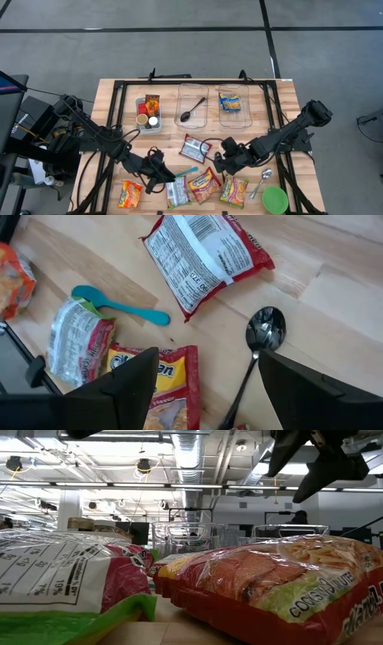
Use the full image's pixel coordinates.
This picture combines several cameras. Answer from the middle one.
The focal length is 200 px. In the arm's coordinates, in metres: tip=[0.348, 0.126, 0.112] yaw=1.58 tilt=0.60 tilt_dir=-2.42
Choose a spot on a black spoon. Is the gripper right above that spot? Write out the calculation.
Black spoon: at (266, 332)
Spot straight below the gripper: (245, 348)
Error right in the image ≈ 0.024 m
Error up in the image ≈ 0.018 m
Image right, in the arm's axes = (cos(yaw), sin(yaw)) = (cos(1.58), sin(1.58)) = (-0.009, 1.000)
Image up, in the arm's axes = (-sin(yaw), cos(yaw)) = (-1.000, -0.009)
Move = error right × image right + error up × image up = 0.024 × (-0.009, 1.000) + 0.018 × (-1.000, -0.009) = (-0.018, 0.024) m
New position = tip + move = (0.348, 0.126) + (-0.018, 0.024) = (0.330, 0.150) m
Distance to move = √((-0.018)² + 0.024²) = 0.030 m
Lined up (within 0.02 m)? 0.030 ≥ 0.02, so no
